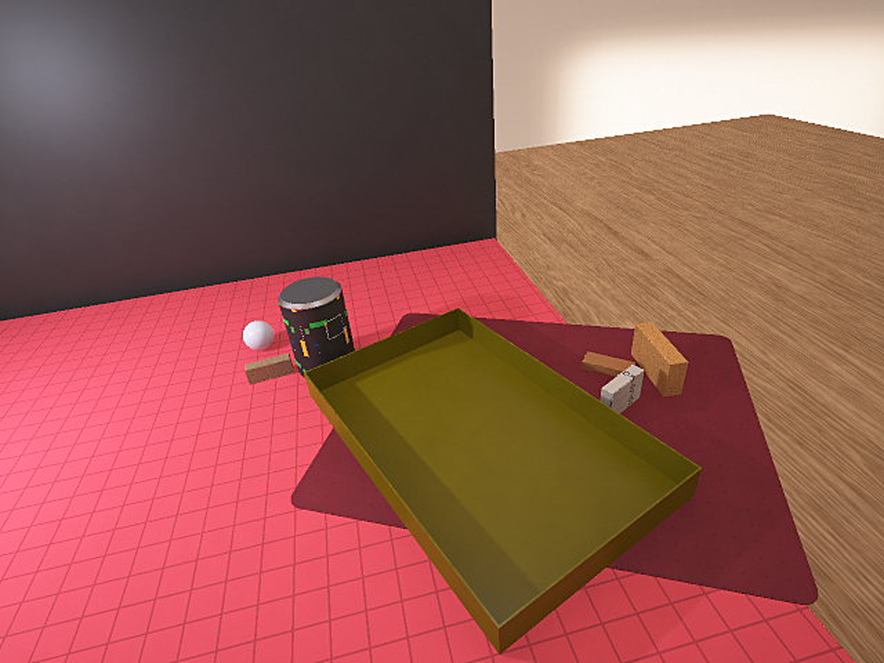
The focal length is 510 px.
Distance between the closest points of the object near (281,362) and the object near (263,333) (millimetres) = 46
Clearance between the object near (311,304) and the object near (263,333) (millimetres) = 56
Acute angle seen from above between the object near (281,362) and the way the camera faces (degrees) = 73
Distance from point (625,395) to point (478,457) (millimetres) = 165
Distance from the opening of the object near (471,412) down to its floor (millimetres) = 33
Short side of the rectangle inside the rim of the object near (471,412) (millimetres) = 214
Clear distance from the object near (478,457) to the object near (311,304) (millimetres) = 7
